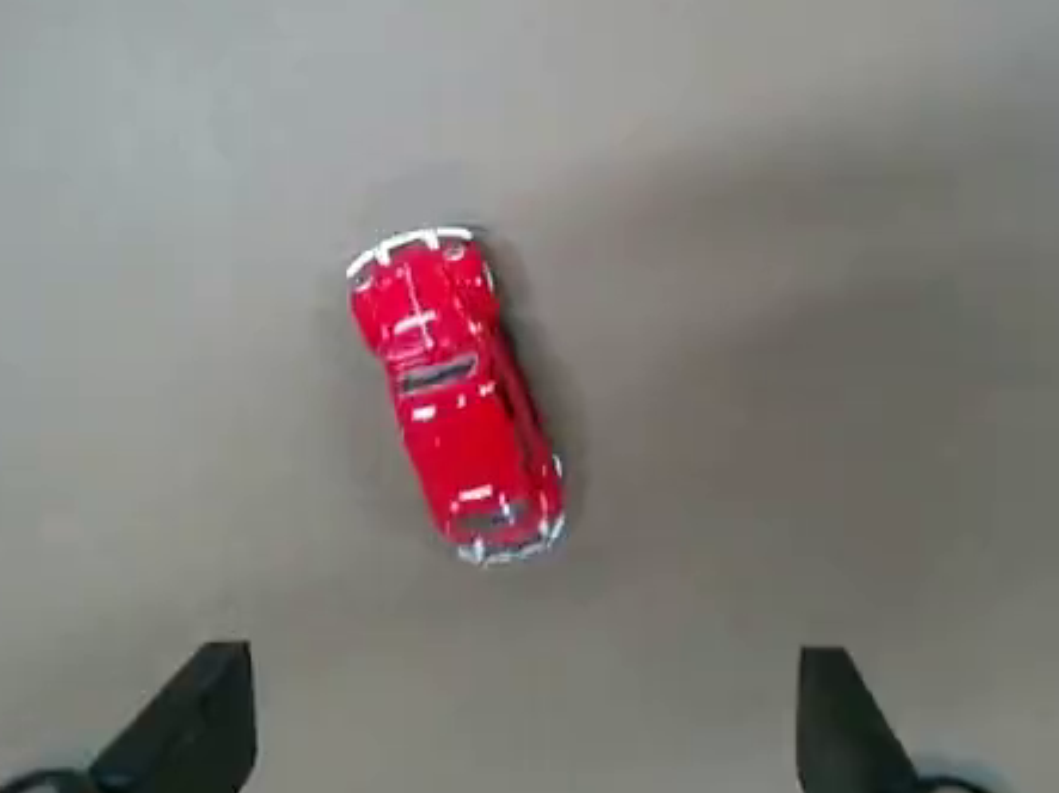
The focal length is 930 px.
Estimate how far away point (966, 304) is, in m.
0.312
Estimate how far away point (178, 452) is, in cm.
32.4
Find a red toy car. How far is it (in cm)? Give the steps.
Pixel: (419, 287)
Opposite edges: (400, 236), (525, 556)
Size in the image = sqrt((525 - 400)**2 + (556 - 236)**2) = 344 px
Real size ~ 11.7 cm
Distance = focal length * real size / size in the image = 930 * 11.7 / 344 = 31.6 cm
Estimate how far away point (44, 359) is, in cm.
31.5
